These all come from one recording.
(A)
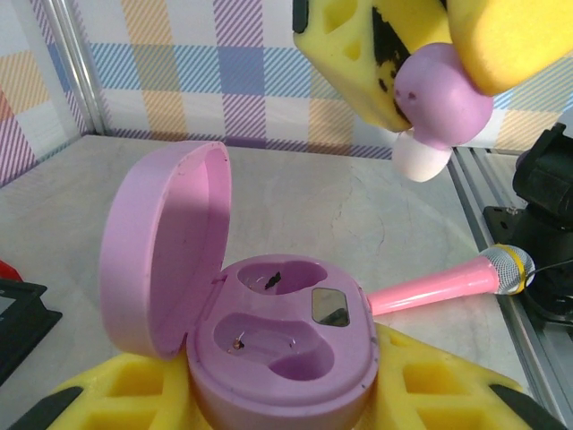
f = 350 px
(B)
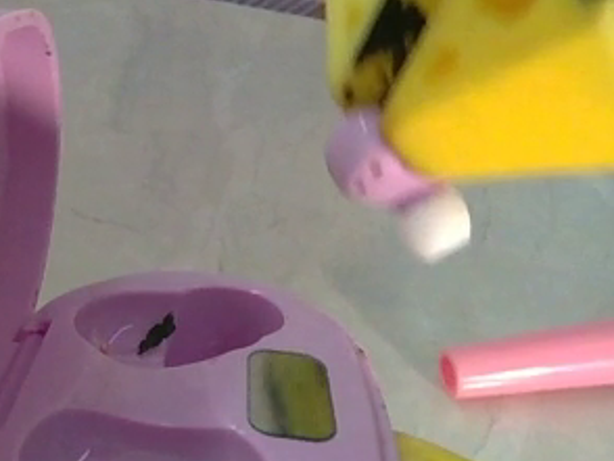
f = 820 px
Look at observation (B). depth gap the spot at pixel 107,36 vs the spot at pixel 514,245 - 116 mm
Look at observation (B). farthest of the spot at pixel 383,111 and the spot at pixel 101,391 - the spot at pixel 383,111
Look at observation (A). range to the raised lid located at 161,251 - 71 mm
